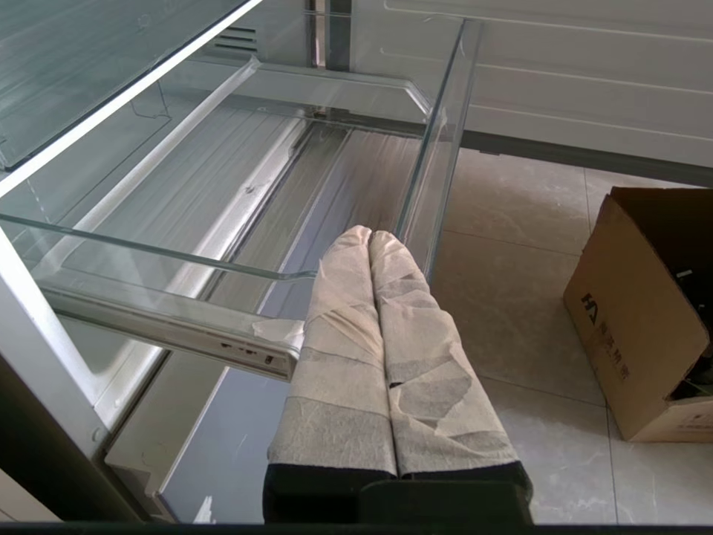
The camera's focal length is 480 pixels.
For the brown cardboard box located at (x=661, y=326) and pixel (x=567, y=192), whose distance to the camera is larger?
pixel (x=567, y=192)
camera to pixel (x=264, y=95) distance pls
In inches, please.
25.2
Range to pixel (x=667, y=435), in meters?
1.173
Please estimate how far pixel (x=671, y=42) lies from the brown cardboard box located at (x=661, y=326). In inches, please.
28.6
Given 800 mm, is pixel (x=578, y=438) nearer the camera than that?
No.
